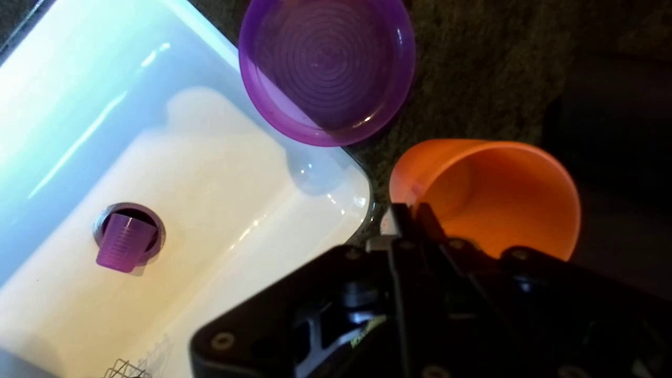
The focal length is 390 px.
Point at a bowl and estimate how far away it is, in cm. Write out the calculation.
Position in the image: (328, 67)
Edge pixels: (241, 73), (414, 73)
Size in the image = 414 - 241 = 173 px
Real size ≈ 18.5 cm
Distance from the camera = focal length · real size / size in the image = 390 · 18.5 / 173 = 41.7 cm
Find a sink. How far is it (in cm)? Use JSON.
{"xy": [210, 167], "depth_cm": 65.0}
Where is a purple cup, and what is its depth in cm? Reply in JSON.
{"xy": [126, 243], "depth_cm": 65.2}
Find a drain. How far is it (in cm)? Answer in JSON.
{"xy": [144, 214], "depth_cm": 65.8}
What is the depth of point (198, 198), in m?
0.664
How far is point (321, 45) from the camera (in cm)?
41.5
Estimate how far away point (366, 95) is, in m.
0.438
